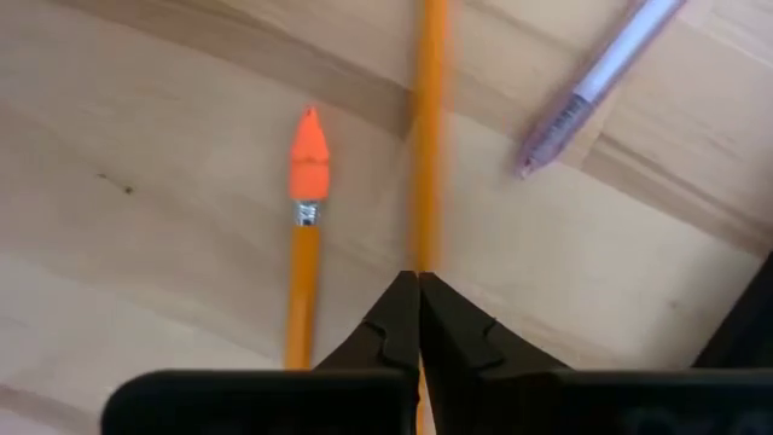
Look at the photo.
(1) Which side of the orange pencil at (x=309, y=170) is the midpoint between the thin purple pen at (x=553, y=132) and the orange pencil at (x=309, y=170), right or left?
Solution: right
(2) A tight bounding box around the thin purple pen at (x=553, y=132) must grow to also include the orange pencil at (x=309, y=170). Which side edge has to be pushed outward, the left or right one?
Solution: left
